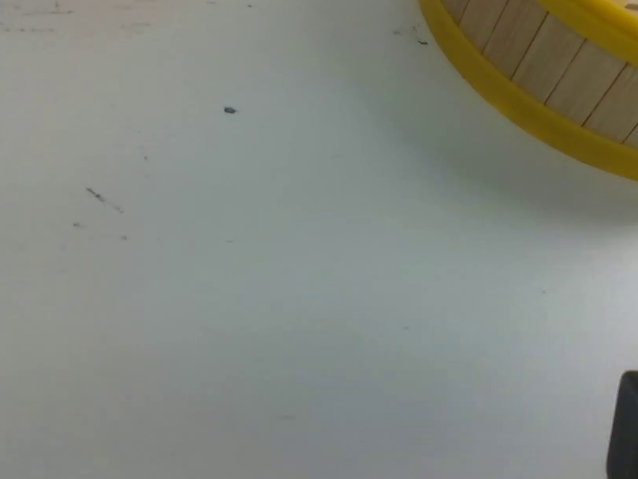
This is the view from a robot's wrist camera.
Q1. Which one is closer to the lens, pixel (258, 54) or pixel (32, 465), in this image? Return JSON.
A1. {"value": "pixel (32, 465)"}

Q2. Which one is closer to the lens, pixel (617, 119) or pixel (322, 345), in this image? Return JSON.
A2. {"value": "pixel (322, 345)"}

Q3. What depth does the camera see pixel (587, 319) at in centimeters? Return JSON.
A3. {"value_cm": 25.9}

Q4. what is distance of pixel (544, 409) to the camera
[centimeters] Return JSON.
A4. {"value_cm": 23.3}

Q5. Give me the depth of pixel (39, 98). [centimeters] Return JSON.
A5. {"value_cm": 26.2}

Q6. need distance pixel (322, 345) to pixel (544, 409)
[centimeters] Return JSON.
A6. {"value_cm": 7.8}

